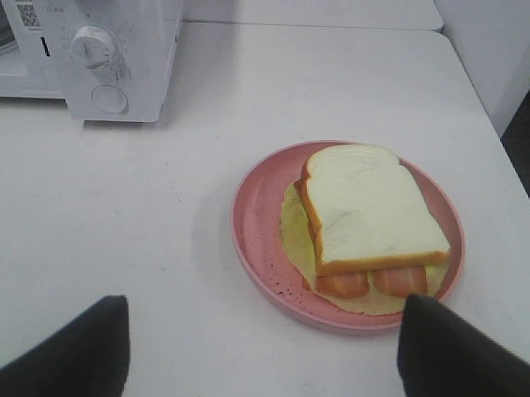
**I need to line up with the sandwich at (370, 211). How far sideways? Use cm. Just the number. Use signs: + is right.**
9.3

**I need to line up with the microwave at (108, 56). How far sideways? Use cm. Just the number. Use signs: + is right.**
-13.7

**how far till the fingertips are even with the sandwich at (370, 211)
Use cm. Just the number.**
26.6

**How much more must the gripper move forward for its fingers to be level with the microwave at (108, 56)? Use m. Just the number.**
0.355

